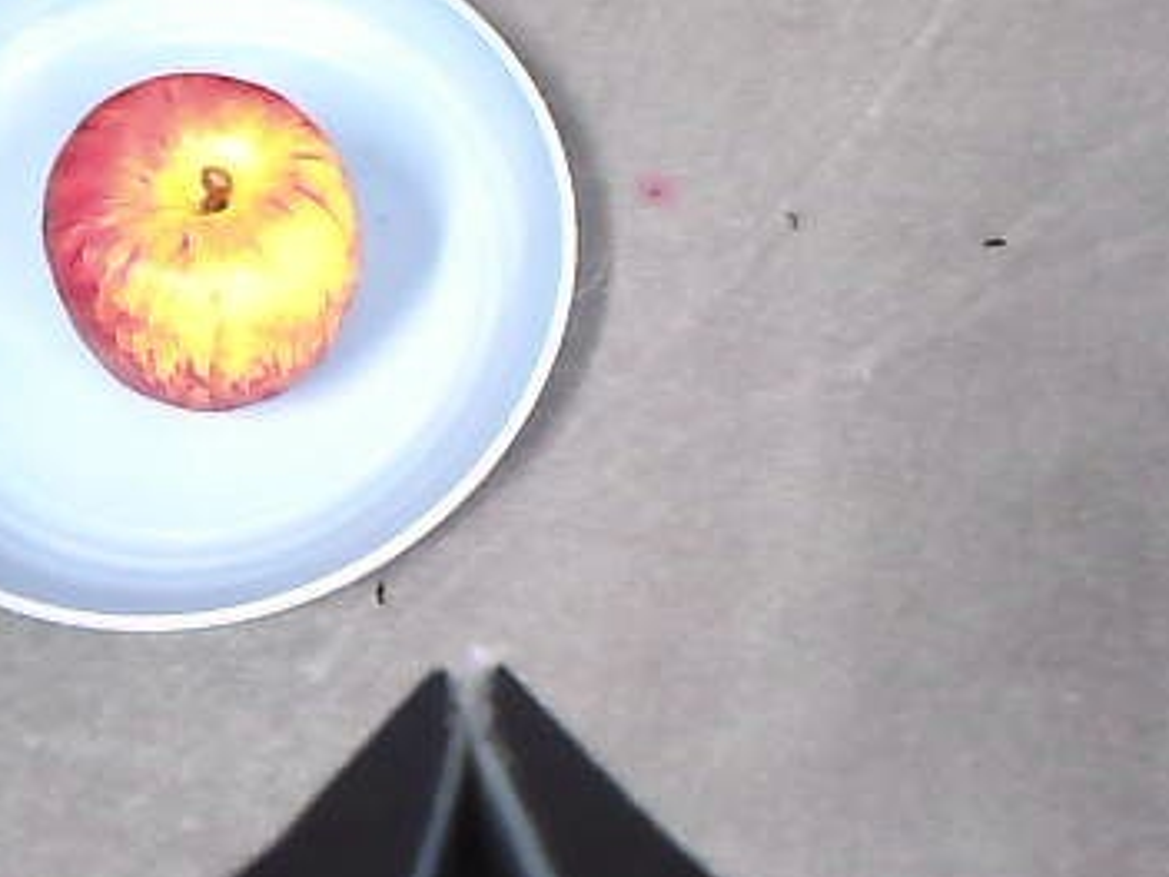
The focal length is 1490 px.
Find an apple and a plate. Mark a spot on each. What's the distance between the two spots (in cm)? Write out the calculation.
Apple: at (200, 220), depth ≈ 32.5 cm
Plate: at (84, 503), depth ≈ 37.4 cm
Gap across the image ≈ 7.5 cm
Depth gap = 37.4 − 32.5 = 4.9 cm
Straight-line distance = √(gap across the image² + depth gap²) = √(7.5² + 4.9²) = 9.0 cm
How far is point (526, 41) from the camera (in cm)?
42.1
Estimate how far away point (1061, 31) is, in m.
0.417
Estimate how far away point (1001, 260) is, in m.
0.392
